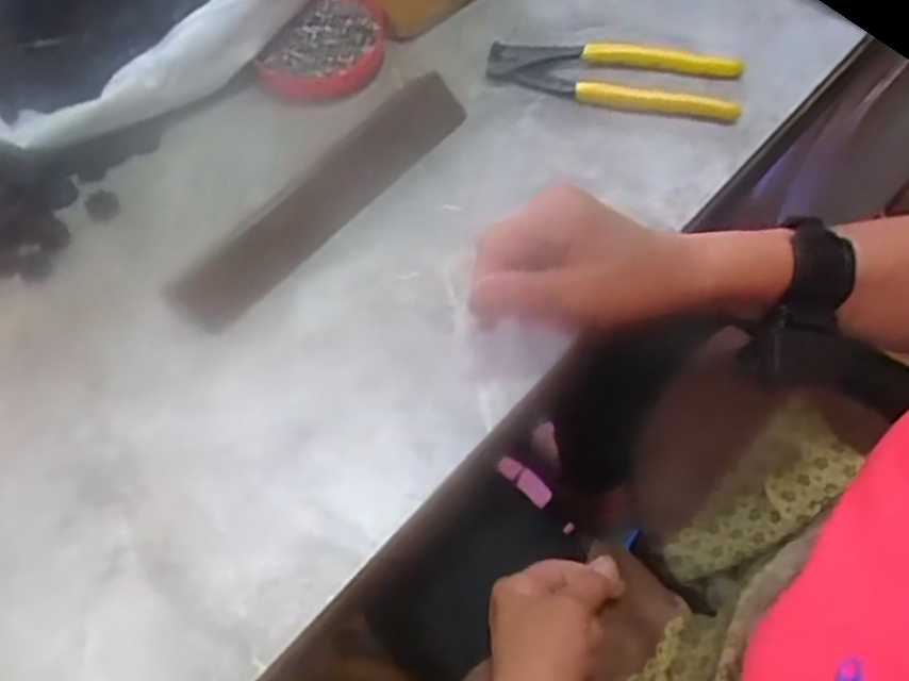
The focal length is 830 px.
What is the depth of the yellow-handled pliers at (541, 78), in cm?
55.4
